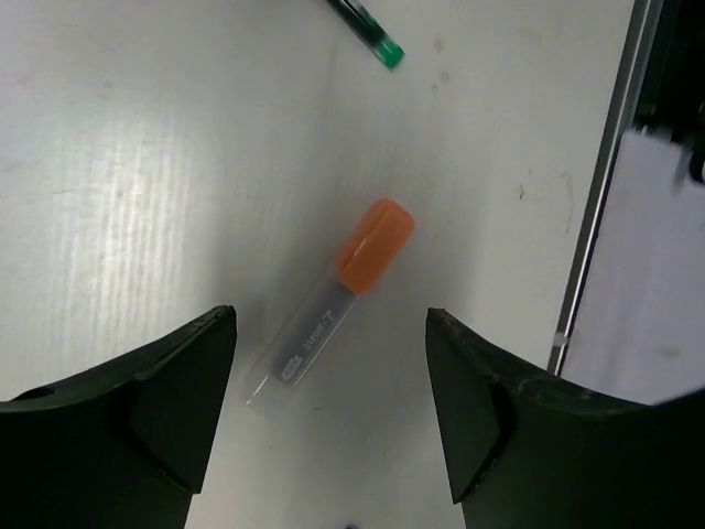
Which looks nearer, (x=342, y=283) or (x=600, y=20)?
(x=342, y=283)

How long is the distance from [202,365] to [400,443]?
0.510 ft

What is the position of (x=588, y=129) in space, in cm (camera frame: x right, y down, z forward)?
(13.5, -7.7, 23.6)

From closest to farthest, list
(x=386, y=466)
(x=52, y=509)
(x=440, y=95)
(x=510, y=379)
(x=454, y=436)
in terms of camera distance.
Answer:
(x=52, y=509) < (x=510, y=379) < (x=454, y=436) < (x=440, y=95) < (x=386, y=466)

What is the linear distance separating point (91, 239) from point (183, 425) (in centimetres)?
11.7

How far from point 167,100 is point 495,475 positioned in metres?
0.183

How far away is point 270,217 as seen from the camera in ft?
0.659

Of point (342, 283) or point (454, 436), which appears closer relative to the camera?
point (454, 436)

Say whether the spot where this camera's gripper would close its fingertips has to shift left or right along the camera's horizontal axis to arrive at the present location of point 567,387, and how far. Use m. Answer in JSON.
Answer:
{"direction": "right", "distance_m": 0.048}

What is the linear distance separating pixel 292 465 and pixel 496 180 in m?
0.183

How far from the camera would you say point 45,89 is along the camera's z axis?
17.2 centimetres

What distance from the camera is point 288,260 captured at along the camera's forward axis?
206mm

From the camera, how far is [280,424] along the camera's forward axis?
0.218m

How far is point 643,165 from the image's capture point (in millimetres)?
245

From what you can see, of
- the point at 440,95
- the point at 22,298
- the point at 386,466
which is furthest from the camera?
the point at 386,466

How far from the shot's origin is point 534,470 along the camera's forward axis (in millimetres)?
64

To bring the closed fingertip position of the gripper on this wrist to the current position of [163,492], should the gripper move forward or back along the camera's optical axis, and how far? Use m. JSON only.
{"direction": "back", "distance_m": 0.056}

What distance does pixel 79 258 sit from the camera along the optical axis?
0.184m

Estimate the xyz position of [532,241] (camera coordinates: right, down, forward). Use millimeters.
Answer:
(104, -15, 238)

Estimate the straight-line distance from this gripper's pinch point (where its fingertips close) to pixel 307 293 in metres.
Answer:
0.061

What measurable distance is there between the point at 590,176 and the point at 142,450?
253 millimetres

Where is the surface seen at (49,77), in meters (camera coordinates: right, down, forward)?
(-0.118, -0.077, 0.171)

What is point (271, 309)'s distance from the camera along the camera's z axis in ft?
0.681

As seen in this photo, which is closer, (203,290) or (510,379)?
(510,379)

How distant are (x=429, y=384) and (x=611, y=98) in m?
0.187

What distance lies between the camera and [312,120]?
0.653 ft

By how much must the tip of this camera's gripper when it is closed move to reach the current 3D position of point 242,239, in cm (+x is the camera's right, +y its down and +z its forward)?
(-4.1, -3.0, 5.0)
